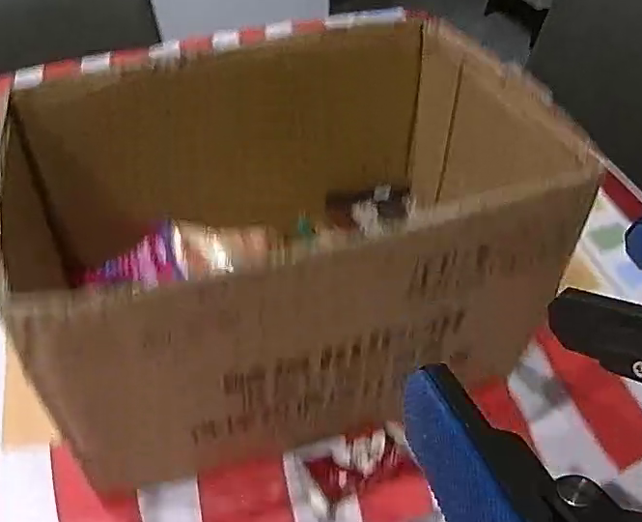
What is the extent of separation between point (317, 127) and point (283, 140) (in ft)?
0.07

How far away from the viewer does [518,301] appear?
255mm

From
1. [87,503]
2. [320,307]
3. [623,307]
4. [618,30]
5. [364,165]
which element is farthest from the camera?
[618,30]

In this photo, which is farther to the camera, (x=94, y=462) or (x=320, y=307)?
(x=94, y=462)

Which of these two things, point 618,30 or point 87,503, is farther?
point 618,30

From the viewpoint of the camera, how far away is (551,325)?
16.2 centimetres

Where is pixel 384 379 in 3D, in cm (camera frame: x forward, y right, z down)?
(25.5, 2.9, 5.1)

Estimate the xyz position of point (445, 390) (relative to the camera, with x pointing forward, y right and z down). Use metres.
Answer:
(0.109, 0.024, 0.024)

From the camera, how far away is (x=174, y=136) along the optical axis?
293 millimetres

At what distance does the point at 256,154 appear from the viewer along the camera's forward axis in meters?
0.32

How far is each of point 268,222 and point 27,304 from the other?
212 millimetres

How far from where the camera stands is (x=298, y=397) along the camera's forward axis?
240 millimetres

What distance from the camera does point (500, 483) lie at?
3.35 inches

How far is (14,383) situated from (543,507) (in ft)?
0.99

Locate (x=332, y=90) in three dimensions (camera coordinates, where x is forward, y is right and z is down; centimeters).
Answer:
(31.1, 0.8, -9.1)

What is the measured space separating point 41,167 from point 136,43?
45.3cm

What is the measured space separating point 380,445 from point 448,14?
2.50 meters

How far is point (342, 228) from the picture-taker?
34.8 cm

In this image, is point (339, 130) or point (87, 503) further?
point (339, 130)

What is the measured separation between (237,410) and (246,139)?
14.9cm

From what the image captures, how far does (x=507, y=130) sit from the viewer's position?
0.898 ft

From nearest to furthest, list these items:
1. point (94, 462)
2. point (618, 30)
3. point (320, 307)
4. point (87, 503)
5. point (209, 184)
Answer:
point (320, 307)
point (94, 462)
point (87, 503)
point (209, 184)
point (618, 30)

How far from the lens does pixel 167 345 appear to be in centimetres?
18.5
